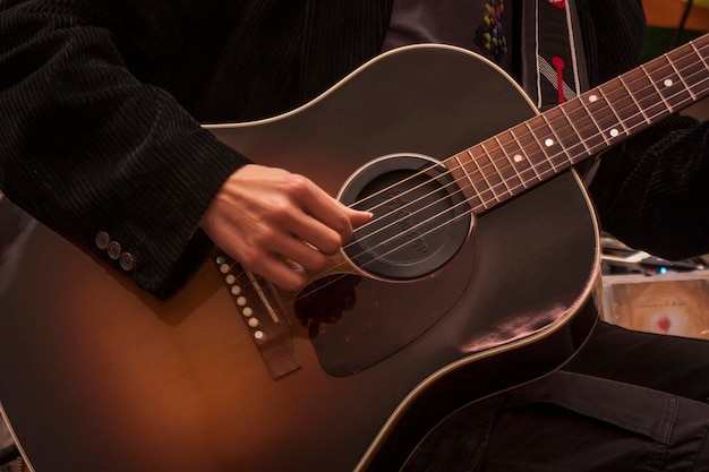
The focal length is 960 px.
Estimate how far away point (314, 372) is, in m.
0.809
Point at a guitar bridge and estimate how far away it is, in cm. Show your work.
Location: (259, 317)
Opposite edges: (220, 251), (291, 371)
Apparent span = √((291 - 220)² + (371 - 251)²) = 139 px
Physical span ≈ 11.8 cm
Distance = focal length × physical span / apparent span = 960 × 11.8 / 139 = 81.5 cm
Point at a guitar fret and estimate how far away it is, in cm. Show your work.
Location: (563, 134)
Opposite edges: (554, 108), (570, 163)
Apparent span = √((570 - 554)² + (163 - 108)²) = 57 px
Physical span ≈ 5.4 cm
Distance = focal length × physical span / apparent span = 960 × 5.4 / 57 = 90.9 cm
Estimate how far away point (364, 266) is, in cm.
84.0
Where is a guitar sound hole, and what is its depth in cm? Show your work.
Location: (406, 216)
Opposite edges: (402, 279), (409, 155)
Apparent span = √((409 - 402)² + (279 - 155)²) = 124 px
Physical span ≈ 11.1 cm
Distance = focal length × physical span / apparent span = 960 × 11.1 / 124 = 85.9 cm
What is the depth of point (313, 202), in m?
0.773
